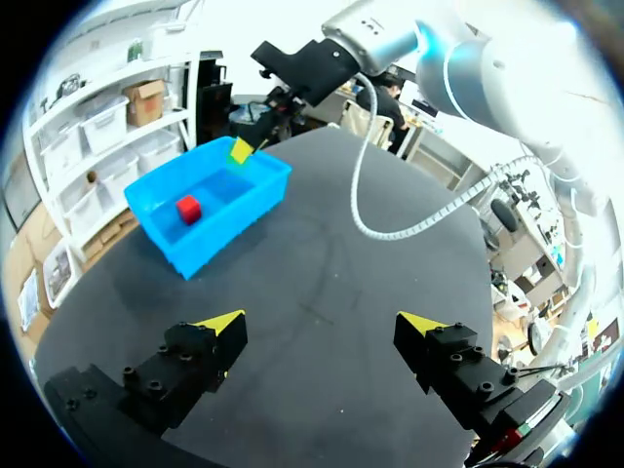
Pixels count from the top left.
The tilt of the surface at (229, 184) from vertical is 89 degrees.
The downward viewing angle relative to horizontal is 47 degrees.
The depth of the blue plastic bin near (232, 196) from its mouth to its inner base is 6.8 centimetres.
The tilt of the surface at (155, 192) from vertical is 4 degrees.
